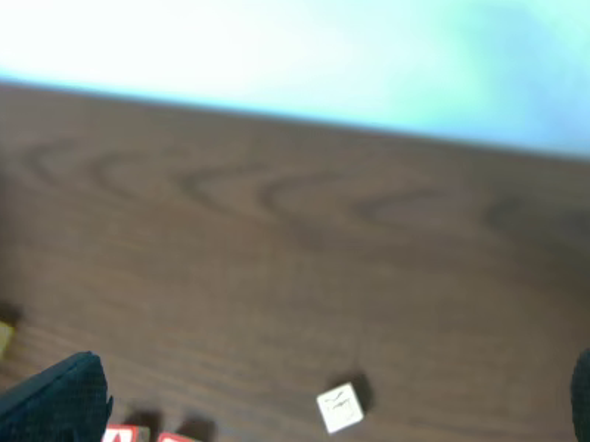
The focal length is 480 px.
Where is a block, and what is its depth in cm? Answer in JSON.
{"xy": [338, 401], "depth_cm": 39.9}
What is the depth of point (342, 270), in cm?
48.4
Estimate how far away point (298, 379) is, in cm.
43.7
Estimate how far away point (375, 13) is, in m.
0.458
